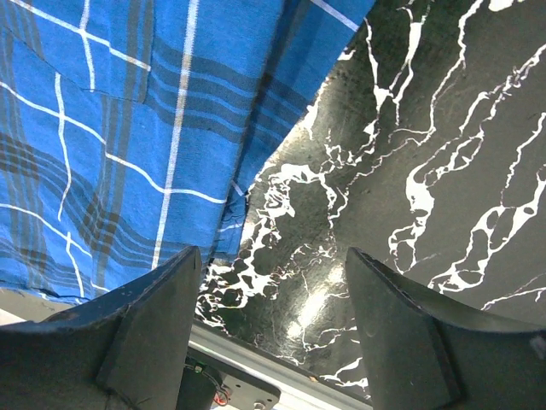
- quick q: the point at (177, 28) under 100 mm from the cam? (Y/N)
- N.
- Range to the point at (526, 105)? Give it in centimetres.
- 17.2 cm.
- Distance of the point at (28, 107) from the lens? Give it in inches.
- 9.3 in.
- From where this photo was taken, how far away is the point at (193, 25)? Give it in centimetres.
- 15.7 cm.
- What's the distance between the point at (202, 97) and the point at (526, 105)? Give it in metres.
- 0.170 m.
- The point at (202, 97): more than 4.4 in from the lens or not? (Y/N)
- Y.
